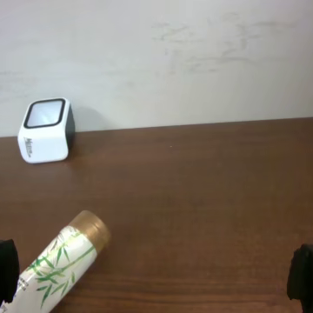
1. In the end effector frame, what up/down move lines me up with the tube at x=60, y=260? Use m.
down 0.134
2. You're trying to reach the tube at x=60, y=260. Move left or right?
left
3. Along the direction of approach, how far does the tube at x=60, y=260 lie ahead of the tips? Use m. Just the number.
0.133
